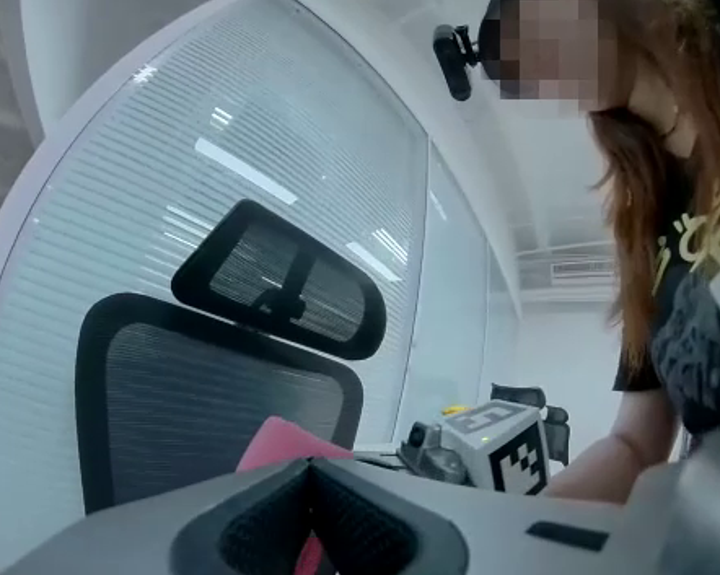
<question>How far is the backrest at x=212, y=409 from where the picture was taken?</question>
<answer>Looking through the camera, the backrest at x=212, y=409 is about 28.8 centimeters away.</answer>
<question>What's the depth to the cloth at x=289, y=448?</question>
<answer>The image puts the cloth at x=289, y=448 at a depth of 13.8 centimeters.</answer>
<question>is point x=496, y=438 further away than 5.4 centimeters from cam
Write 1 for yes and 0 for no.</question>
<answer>1</answer>
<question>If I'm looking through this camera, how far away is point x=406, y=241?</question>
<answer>As far as I can tell, point x=406, y=241 is 100.0 centimeters from the camera.</answer>
